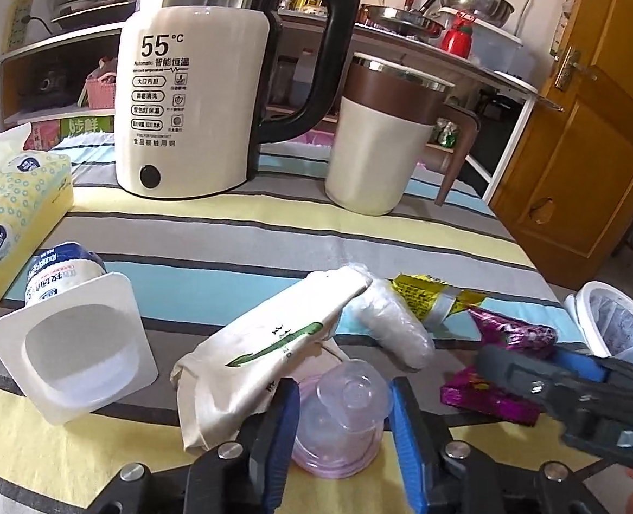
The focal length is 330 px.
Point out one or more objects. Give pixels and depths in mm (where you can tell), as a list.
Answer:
- clear pinkish plastic cup (344, 420)
- white paper bag (263, 355): 104 mm

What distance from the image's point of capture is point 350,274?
12.8cm

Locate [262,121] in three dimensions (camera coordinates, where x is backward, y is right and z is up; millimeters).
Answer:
(-280, -49, 123)

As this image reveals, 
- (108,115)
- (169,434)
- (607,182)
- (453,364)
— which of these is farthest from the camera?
(607,182)

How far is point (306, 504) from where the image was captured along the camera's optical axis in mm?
103

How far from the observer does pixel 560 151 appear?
0.954 meters

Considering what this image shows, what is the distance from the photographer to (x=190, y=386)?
102mm

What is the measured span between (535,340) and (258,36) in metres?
0.281

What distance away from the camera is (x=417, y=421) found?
0.272 feet

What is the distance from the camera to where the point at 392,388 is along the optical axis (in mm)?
107

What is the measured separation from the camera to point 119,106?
22.3 centimetres

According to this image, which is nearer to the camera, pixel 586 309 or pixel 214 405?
pixel 214 405

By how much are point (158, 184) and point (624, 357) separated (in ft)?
1.976

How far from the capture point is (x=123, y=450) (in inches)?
4.09

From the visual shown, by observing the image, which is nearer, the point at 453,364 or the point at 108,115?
the point at 453,364

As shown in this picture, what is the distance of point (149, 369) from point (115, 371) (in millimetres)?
17

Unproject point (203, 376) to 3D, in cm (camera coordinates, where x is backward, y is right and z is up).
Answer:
(-10.1, -3.8, -3.8)

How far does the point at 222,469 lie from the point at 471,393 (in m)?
0.133
